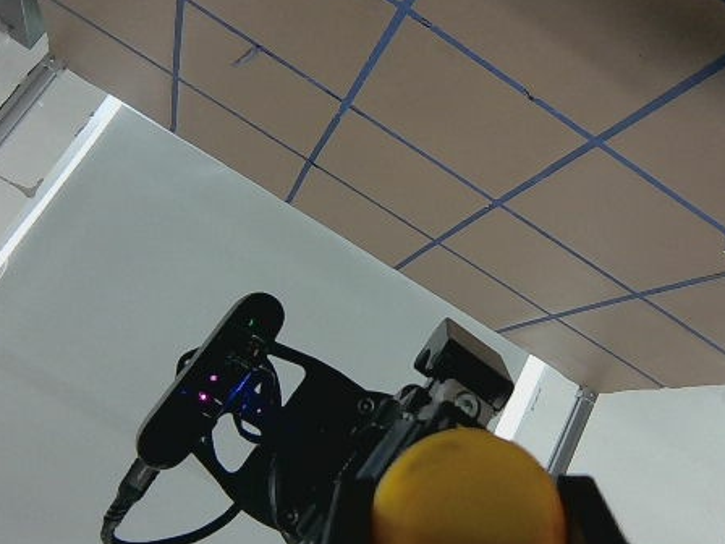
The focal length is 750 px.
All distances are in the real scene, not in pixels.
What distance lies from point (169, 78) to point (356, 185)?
1.083 ft

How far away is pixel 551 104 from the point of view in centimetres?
75.2

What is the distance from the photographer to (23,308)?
2.38 m

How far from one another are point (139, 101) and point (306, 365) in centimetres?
110.3

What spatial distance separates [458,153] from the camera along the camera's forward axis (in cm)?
93.2

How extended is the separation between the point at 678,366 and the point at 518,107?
622mm

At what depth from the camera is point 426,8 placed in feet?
2.35

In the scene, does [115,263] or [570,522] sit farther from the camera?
[115,263]

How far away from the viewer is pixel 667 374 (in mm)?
1250

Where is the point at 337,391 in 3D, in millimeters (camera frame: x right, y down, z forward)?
(-11, 51, 323)

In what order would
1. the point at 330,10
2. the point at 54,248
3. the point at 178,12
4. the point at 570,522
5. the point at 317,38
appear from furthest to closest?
the point at 54,248 → the point at 178,12 → the point at 317,38 → the point at 330,10 → the point at 570,522

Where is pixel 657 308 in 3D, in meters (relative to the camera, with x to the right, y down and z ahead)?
(0.417, 0.052, 1.042)

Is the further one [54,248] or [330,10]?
[54,248]

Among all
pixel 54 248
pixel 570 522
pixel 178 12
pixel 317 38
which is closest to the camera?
pixel 570 522

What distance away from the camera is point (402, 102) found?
89.4 centimetres

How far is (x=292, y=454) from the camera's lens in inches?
12.60

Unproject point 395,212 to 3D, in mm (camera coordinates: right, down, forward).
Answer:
(53, -95, 1203)

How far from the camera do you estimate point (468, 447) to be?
14.6 centimetres

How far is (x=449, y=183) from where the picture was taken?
1017mm

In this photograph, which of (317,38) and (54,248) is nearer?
(317,38)

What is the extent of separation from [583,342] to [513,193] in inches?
17.92

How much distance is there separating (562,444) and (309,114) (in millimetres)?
960

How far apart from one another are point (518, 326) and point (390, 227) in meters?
0.33
